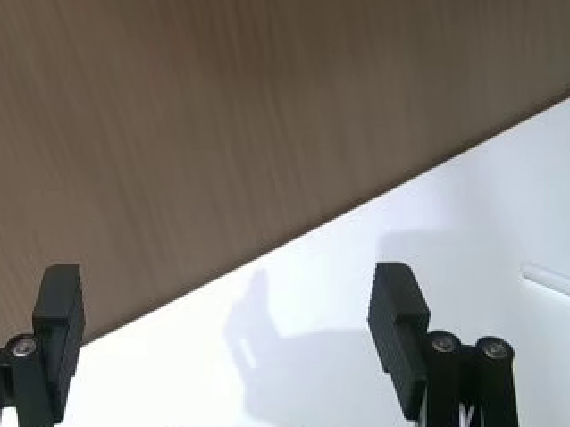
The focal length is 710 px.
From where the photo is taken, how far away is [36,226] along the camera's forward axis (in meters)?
0.37

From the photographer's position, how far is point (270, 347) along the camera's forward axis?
38.5 cm

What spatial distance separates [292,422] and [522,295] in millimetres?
137

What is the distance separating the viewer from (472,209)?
0.45 metres

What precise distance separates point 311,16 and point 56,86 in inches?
6.16

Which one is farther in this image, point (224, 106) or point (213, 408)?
point (224, 106)

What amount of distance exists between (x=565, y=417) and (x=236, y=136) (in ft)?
0.72

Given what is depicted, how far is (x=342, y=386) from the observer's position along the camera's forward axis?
354mm

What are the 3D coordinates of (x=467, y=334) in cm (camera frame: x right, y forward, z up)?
(8.9, 36.7, -5.9)

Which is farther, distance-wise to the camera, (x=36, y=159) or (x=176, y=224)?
(x=176, y=224)

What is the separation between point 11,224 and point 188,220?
105mm

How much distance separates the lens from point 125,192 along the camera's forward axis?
39.3 centimetres

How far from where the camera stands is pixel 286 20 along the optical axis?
403mm

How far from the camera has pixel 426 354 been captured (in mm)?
165

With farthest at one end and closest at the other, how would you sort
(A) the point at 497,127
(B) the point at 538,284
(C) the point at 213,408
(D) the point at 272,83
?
(A) the point at 497,127, (D) the point at 272,83, (B) the point at 538,284, (C) the point at 213,408

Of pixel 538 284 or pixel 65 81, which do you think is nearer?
pixel 65 81

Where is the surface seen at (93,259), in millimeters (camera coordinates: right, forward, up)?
(-110, 399, -27)

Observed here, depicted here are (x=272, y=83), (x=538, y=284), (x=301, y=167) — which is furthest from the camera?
(x=301, y=167)

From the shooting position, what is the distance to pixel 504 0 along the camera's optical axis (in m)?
0.48

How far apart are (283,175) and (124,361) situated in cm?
14.7

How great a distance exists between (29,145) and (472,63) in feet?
0.99

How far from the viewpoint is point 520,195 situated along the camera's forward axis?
455mm

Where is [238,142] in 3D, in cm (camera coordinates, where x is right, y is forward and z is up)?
(-2.8, 41.9, 4.3)
